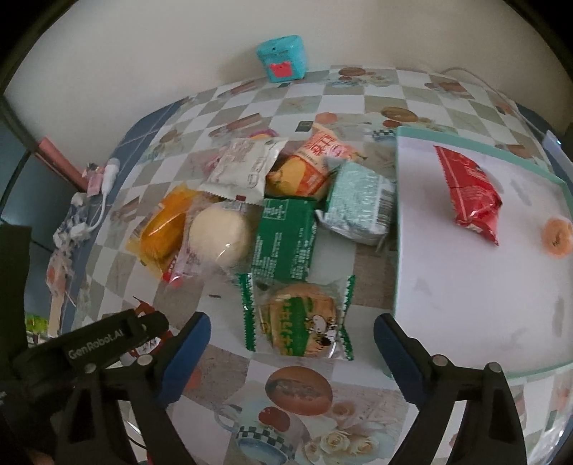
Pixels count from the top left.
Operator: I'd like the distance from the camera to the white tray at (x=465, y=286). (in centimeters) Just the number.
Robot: 13.8
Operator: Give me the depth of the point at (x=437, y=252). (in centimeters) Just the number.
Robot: 15.5
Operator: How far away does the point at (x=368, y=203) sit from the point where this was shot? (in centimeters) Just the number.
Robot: 15.8
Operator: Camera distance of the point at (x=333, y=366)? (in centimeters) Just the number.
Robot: 14.7
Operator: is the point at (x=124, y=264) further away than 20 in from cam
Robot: nope
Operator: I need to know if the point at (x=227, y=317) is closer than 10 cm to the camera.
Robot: nope
